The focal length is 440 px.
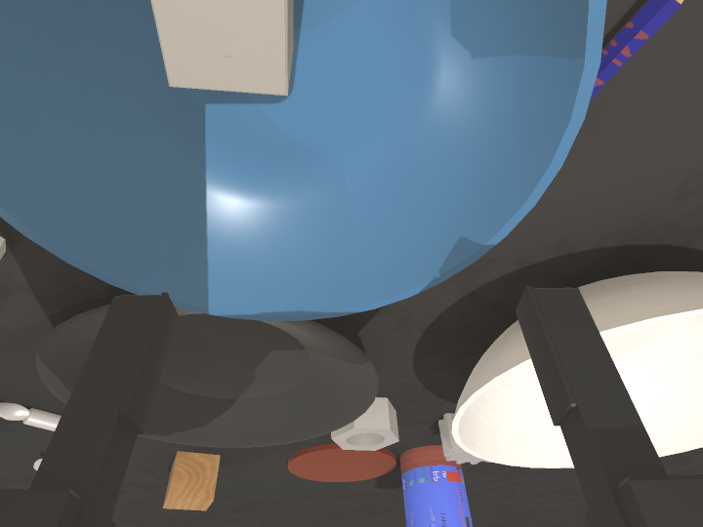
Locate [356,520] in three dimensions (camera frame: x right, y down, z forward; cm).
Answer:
(0.7, 32.0, 55.3)

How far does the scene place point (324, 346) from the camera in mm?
212

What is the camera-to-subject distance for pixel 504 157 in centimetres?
11.5

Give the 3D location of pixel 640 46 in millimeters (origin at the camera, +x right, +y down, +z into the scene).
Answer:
(74, -56, 114)

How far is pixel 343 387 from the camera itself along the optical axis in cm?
24.1

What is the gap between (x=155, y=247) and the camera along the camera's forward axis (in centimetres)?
13.8

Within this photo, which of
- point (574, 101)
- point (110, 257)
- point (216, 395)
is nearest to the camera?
point (574, 101)

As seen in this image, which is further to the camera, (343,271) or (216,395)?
(216,395)

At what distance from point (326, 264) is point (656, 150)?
0.12 m

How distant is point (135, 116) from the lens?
0.12m

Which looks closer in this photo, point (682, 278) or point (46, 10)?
point (46, 10)

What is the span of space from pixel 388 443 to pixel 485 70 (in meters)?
0.24

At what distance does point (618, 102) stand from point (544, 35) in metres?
0.06

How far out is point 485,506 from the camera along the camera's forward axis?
20.40 inches

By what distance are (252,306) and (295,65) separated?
7.5 centimetres

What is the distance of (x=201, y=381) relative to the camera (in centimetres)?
25.0

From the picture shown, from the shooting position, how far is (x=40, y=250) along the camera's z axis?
0.565ft
